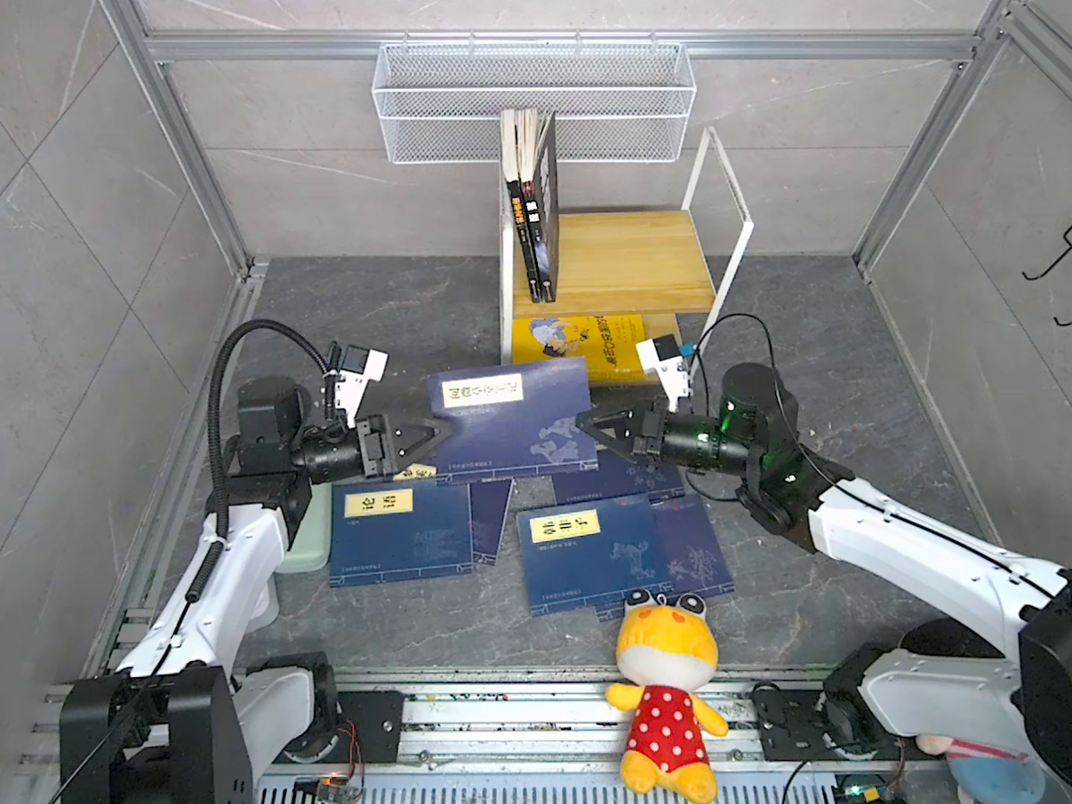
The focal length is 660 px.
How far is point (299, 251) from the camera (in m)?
1.26
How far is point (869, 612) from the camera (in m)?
0.84
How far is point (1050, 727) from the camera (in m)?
0.43
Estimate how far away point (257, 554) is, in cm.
55.1
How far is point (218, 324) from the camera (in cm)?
120.2
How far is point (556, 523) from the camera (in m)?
0.88
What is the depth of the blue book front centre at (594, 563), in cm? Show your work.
Opposite edges: (522, 571), (667, 555)
Actual size ≈ 19.2 cm
Apparent size = √((667 - 522)² + (571 - 555)²) = 146 px
Distance = focal length · actual size / apparent size = 660 · 19.2 / 146 = 86.8 cm
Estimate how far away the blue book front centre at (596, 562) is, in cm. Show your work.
Opposite edges: (589, 505), (602, 620)
Actual size ≈ 14.2 cm
Apparent size = √((602 - 589)² + (620 - 505)²) = 116 px
Distance = focal length · actual size / apparent size = 660 · 14.2 / 116 = 80.8 cm
